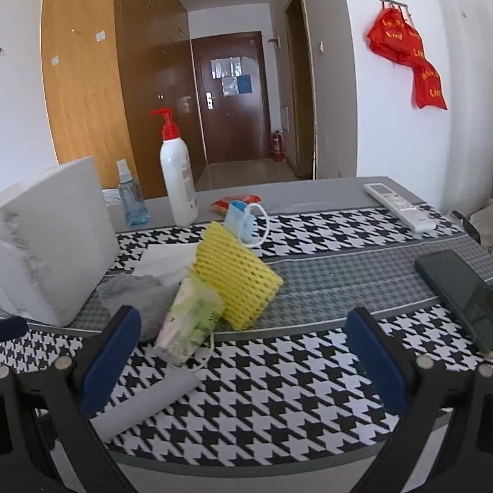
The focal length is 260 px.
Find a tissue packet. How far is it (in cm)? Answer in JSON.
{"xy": [189, 323], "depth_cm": 20.2}
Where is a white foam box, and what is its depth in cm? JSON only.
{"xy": [39, 240], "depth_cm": 20.3}
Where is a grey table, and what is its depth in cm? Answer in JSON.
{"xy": [326, 190], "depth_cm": 50.4}
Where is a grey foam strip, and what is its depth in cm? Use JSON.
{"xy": [147, 404], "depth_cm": 15.5}
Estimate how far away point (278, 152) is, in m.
3.57
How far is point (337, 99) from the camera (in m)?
1.34
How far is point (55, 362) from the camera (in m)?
0.06
